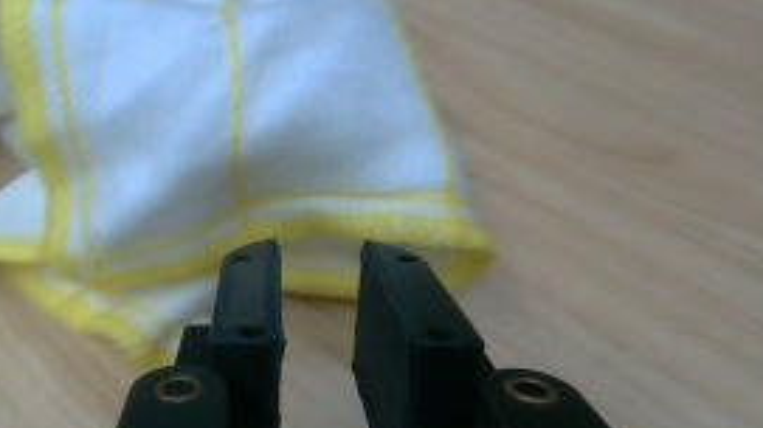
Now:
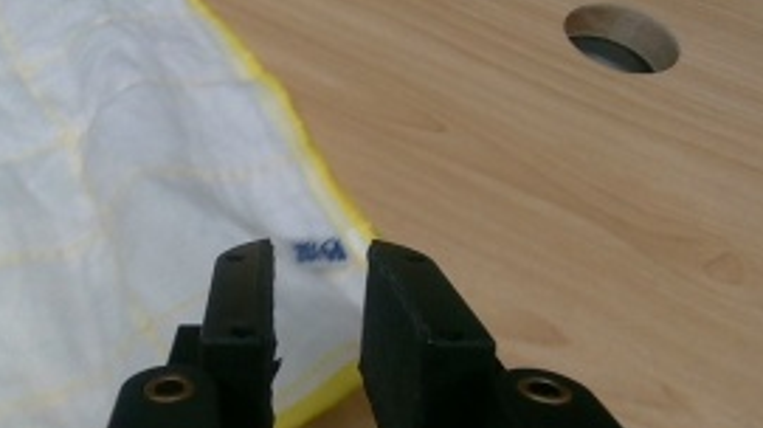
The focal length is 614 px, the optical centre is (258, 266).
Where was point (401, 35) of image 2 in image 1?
out of view
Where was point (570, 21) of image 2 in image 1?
out of view
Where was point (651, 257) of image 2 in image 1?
out of view
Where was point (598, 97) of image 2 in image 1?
out of view
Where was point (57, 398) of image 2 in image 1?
hidden
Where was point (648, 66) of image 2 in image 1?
out of view
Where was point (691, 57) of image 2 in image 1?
out of view
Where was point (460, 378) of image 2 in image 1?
on the gripper
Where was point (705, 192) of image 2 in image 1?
out of view
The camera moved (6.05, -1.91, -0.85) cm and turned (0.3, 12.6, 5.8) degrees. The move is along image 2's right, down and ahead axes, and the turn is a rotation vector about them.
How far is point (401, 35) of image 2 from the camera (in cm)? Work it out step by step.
In image 1: out of view, so can't triangulate
Depth ≈ 26.6 cm
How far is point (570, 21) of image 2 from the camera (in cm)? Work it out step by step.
In image 1: out of view, so can't triangulate
Depth ≈ 28.3 cm
